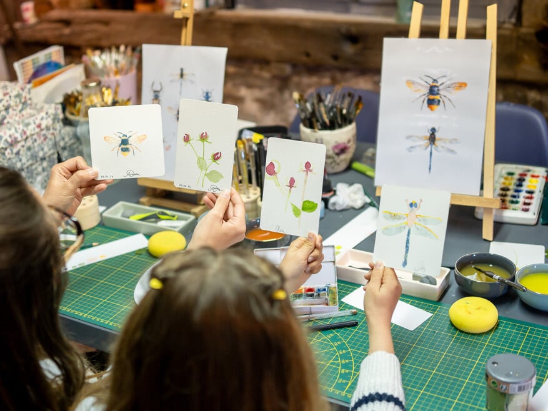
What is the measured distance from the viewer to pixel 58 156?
7.30ft

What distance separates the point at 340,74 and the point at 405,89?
72.7 inches

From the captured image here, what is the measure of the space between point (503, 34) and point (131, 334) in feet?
9.22

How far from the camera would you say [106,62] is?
253cm

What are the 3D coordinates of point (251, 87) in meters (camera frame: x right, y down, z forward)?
(-0.14, -0.72, 3.96)

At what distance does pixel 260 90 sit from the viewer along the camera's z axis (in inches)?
155

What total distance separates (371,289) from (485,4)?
236cm

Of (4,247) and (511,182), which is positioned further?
(511,182)

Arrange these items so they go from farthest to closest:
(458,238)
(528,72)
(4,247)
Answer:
1. (528,72)
2. (458,238)
3. (4,247)

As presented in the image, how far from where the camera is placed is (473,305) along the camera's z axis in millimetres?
1532

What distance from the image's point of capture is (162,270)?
0.94 metres

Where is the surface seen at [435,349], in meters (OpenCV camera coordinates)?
(0.36, 0.32, 1.46)

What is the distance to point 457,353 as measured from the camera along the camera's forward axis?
4.76 feet

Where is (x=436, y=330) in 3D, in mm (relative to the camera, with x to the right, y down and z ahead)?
(377, 291, 1527)

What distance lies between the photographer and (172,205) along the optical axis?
2139 mm

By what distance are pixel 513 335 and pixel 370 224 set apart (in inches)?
23.2

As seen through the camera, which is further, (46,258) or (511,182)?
(511,182)

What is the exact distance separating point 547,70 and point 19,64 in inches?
94.3

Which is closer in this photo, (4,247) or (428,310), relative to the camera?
(4,247)

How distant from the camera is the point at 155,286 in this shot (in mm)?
921

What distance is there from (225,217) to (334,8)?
8.05ft

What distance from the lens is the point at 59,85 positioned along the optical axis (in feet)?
8.60

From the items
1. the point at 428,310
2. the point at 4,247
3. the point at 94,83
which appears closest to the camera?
the point at 4,247
